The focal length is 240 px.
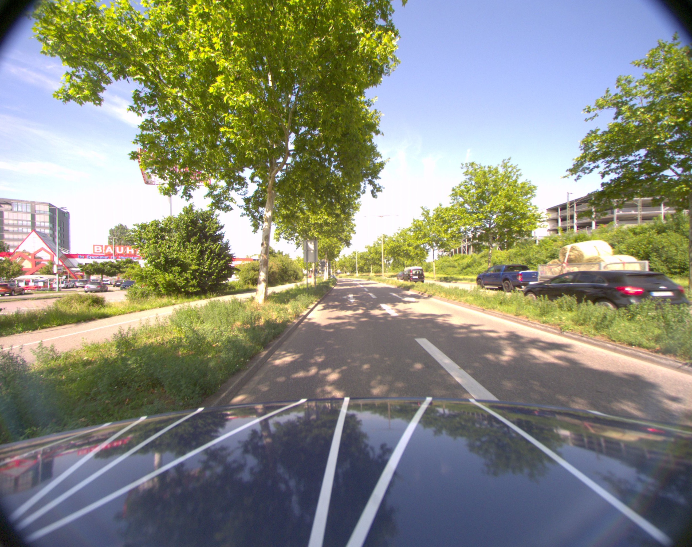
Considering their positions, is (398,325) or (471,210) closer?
(398,325)

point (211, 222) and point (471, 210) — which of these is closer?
point (211, 222)

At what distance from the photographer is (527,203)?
68.3 ft

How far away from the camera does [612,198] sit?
13.1m

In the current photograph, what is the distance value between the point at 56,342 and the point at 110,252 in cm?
9956

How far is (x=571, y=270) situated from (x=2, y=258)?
817 inches

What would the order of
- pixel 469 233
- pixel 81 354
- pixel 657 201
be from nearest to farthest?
pixel 81 354
pixel 657 201
pixel 469 233

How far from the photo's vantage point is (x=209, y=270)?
17075 millimetres

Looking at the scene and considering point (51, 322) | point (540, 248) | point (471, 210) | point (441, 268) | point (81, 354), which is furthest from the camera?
point (441, 268)

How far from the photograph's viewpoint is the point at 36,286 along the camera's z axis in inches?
1362

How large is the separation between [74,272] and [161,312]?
8929 centimetres

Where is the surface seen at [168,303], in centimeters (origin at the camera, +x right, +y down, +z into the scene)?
(-937, 144, 1272)

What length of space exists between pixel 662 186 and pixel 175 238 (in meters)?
26.8

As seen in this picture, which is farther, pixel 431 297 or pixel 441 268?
pixel 441 268

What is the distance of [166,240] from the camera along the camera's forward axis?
1673 cm

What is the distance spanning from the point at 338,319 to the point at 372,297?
701cm

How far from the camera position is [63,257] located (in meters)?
72.3

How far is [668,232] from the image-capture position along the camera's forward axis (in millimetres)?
22868

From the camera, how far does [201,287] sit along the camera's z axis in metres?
17.6

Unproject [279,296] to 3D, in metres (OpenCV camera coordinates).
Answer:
(-4.73, 1.41, 16.86)

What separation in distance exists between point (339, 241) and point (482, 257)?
115 feet

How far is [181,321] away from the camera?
19.6 ft

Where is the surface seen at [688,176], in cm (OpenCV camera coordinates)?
(1677, -491, 1196)
